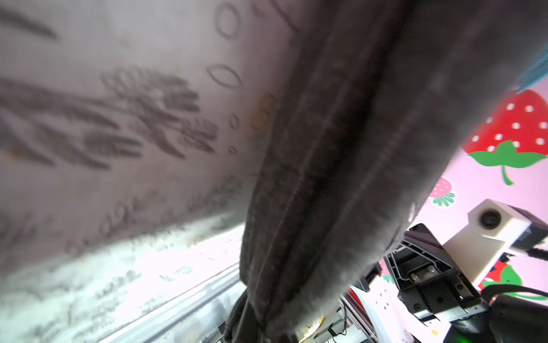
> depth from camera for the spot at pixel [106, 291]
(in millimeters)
81 millimeters
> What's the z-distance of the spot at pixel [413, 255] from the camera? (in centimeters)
22.9 centimeters
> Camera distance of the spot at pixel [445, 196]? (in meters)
0.574 meters
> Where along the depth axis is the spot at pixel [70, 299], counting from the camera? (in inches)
2.7 inches
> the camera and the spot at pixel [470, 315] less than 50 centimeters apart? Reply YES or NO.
YES
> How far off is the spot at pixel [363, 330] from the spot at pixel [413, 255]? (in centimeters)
59.3 centimeters
